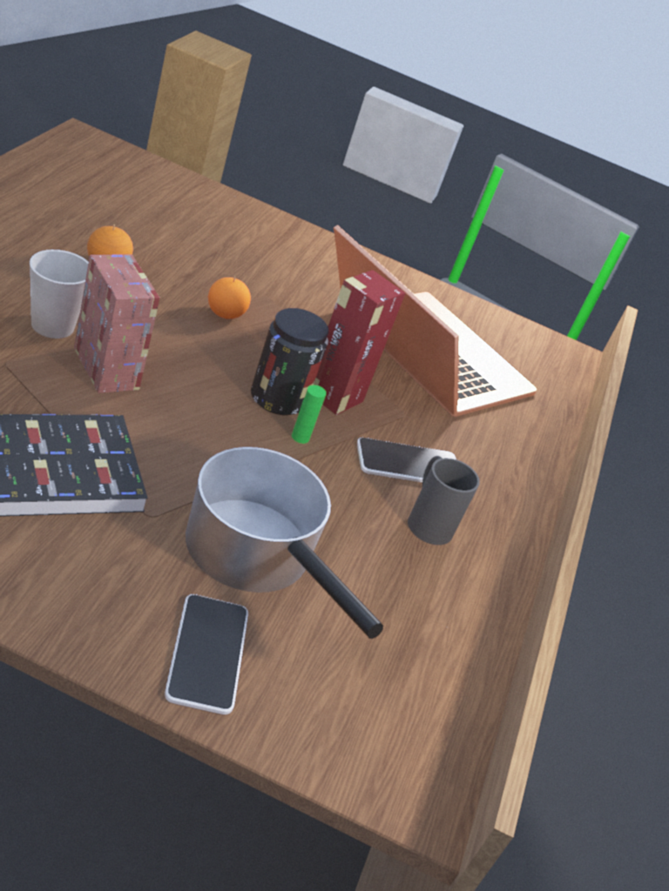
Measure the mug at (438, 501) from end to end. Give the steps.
True size ≈ 12.2 cm
Edges: (420, 539), (459, 461)
Size in the image = sqrt((459 - 420)^2 + (539 - 461)^2) = 87 px
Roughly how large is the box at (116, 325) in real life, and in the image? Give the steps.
True size ≈ 20.1 cm
Edges: (105, 392), (128, 254)
Size in the image = sqrt((128 - 105)^2 + (392 - 254)^2) = 140 px
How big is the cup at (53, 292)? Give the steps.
True size ≈ 13.0 cm
Edges: (46, 336), (61, 251)
Size in the image = sqrt((61 - 46)^2 + (336 - 251)^2) = 86 px
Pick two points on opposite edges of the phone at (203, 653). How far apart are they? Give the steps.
True size ≈ 7.5 cm
Edges: (175, 647), (239, 661)
Size in the image = sqrt((239 - 175)^2 + (661 - 647)^2) = 66 px
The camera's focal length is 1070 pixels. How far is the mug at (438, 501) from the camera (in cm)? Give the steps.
Depth = focal length * true size / size in the image = 1070 * 12.2 / 87 = 150.0 cm
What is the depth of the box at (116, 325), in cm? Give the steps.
Depth = focal length * true size / size in the image = 1070 * 20.1 / 140 = 153.6 cm
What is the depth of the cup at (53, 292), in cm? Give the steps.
Depth = focal length * true size / size in the image = 1070 * 13.0 / 86 = 161.7 cm
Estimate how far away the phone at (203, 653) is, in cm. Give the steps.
Depth = focal length * true size / size in the image = 1070 * 7.5 / 66 = 121.6 cm
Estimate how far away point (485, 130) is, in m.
5.451
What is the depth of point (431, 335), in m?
1.663
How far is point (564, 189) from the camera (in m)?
2.794
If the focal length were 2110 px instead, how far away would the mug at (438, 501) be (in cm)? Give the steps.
Depth = focal length * true size / size in the image = 2110 * 12.2 / 87 = 295.9 cm
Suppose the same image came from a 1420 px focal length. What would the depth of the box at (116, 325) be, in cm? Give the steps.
Depth = focal length * true size / size in the image = 1420 * 20.1 / 140 = 203.9 cm
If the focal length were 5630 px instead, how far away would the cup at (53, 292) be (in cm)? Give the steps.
Depth = focal length * true size / size in the image = 5630 * 13.0 / 86 = 851.0 cm
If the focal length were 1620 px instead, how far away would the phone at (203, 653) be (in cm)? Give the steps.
Depth = focal length * true size / size in the image = 1620 * 7.5 / 66 = 184.1 cm
